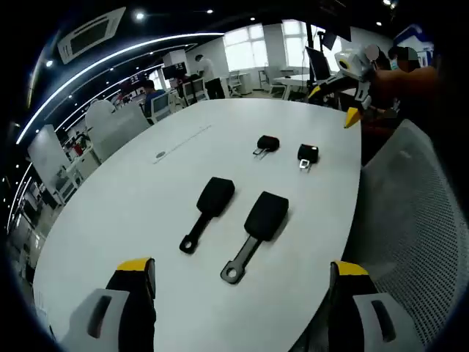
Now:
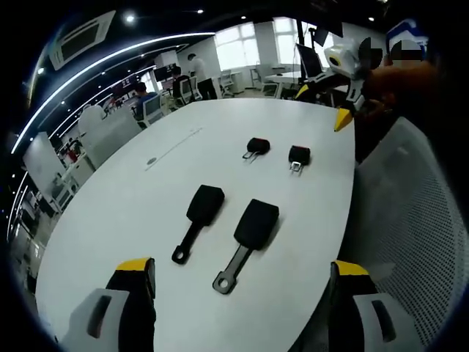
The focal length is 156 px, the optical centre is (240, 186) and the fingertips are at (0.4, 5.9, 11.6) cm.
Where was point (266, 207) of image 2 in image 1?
[276, 199]
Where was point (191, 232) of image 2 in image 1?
[200, 223]
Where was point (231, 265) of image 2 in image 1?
[240, 255]
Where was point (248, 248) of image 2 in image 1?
[257, 239]
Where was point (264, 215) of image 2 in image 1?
[274, 208]
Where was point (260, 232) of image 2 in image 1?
[270, 224]
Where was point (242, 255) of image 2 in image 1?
[252, 246]
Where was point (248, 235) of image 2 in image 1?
[258, 226]
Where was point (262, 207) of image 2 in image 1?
[273, 199]
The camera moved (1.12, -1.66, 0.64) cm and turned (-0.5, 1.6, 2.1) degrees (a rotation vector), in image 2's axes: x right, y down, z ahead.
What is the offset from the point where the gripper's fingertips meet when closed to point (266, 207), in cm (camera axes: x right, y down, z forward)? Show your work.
Match in image 1: (276, 199)
Lens distortion: small
Without the rotation = (276, 199) rotated by (0.5, -1.6, -2.1) degrees = (272, 196)
Disparity in y = 196 - 207 = -11 px
Pixels from centre = 196 - 186 = 10 px
Depth = (focal length * move down - pixels from centre * move ahead) / disparity = (156 * (-1.66) - 10 * 0.64) / (-11) = (-258.96 - 6.4) / (-11) = -265.36 / (-11) = 24.1 cm
Right of the camera = (x - centre x) * depth / focal length = (266 - 240) * 24.1 / 156 = 4.0 cm
Down from the camera = (y - centre y) * depth / focal length = (207 - 186) * 24.1 / 156 = 3.2 cm
From the fingertips = (right, down, depth) - fingertips = (4.0, 3.2, 24.1) - (0.4, 5.9, 11.6) = (3.6, -2.7, 12.5) cm
Is that point where the fingertips would close? no
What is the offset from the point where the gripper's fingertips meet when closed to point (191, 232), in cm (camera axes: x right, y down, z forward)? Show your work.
Match in image 1: (200, 223)
Lens distortion: small
Without the rotation = (200, 223) rotated by (0.5, -1.6, -2.1) degrees = (197, 223)
Disparity in y = 223 - 232 = -9 px, too small to triangulate
Estimated depth: about 25.8 cm
Right of the camera: about -8.6 cm
Down from the camera: about 8.2 cm
From the fingertips = (right, down, depth) - fingertips = (-8.6, 8.2, 25.8) - (0.4, 5.9, 11.6) = (-9.0, 2.3, 14.2) cm
Is that point where the fingertips would close? no
